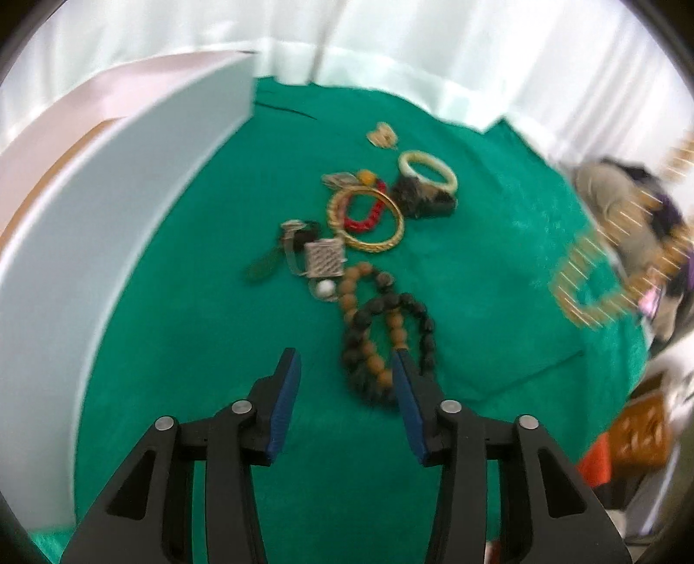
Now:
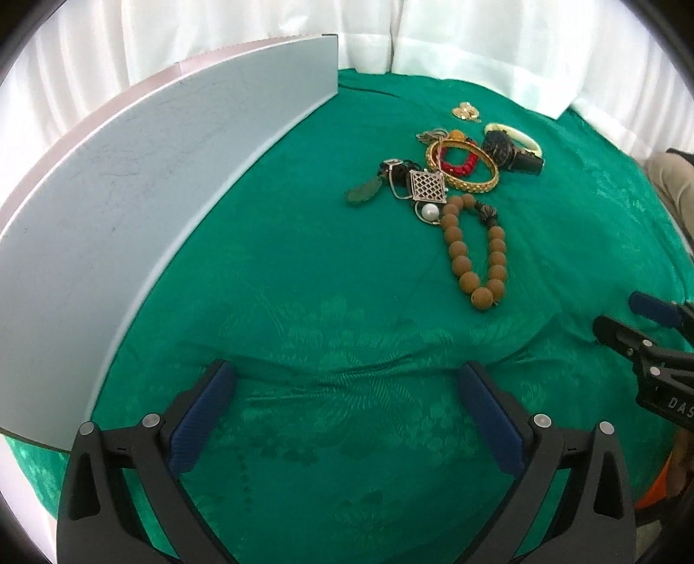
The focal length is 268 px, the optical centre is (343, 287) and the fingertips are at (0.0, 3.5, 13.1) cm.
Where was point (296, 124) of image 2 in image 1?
[205, 164]
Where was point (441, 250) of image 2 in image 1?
[336, 330]
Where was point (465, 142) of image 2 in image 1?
[372, 190]
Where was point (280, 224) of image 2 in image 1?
[181, 311]
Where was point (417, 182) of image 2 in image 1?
[313, 257]
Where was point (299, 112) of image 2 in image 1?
[209, 146]
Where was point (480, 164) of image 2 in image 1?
[386, 213]
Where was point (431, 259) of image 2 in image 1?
[325, 342]
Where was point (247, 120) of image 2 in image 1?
[152, 182]
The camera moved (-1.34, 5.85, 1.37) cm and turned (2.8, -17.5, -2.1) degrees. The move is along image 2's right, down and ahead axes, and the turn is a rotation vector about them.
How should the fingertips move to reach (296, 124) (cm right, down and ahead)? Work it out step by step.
In image 1: (205, 164)
Lens distortion: too large to triangulate
Depth ≈ 24.6 cm
Right of the camera ≈ -5.0 cm
Down from the camera ≈ -17.6 cm
From the fingertips = (right, down, depth) - fingertips = (-5.0, -17.6, 24.6) - (0.0, 3.5, 13.1) = (-5.0, -21.1, 11.5) cm
Would closing now pinch that exact spot? no
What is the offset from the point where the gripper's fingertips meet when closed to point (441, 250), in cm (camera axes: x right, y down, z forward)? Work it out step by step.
In image 1: (336, 330)
Lens distortion: small
Corrected for the turn = (336, 330) rotated by (-2.8, 17.5, 2.1) degrees = (418, 347)
Disparity in y = 347 - 250 = 97 px
Pixels from centre = 347 - 287 = 60 px
Depth = (focal length × move down - pixels from centre × move ahead) / disparity = (268 × 5.85 - 60 × 1.37) / 97 = (1567.8 - 82.2) / 97 = 1485.6 / 97 = 15.3 cm
Right of the camera ≈ 6.0 cm
Down from the camera ≈ -2.3 cm
From the fingertips = (right, down, depth) - fingertips = (6.0, -2.3, 15.3) - (0.0, 3.5, 13.1) = (6.0, -5.8, 2.2) cm
Would closing now pinch that exact spot? no
